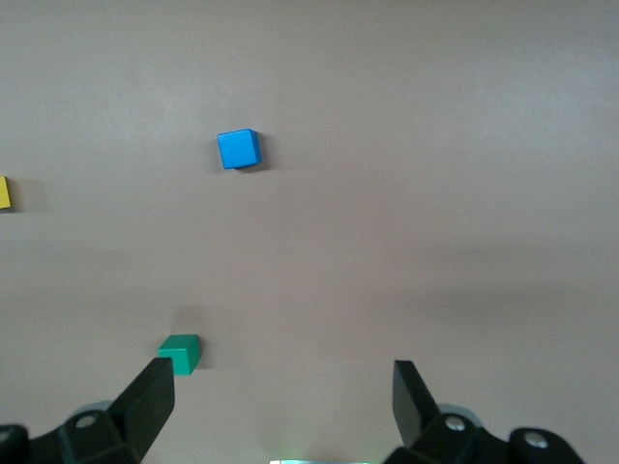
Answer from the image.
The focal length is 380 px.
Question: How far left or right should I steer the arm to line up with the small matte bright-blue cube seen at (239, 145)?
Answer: 8.7 cm to the left

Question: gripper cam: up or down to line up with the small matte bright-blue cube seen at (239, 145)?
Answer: up

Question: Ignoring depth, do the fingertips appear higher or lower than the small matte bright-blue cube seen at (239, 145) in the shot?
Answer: lower

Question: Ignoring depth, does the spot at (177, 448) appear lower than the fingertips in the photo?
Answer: yes

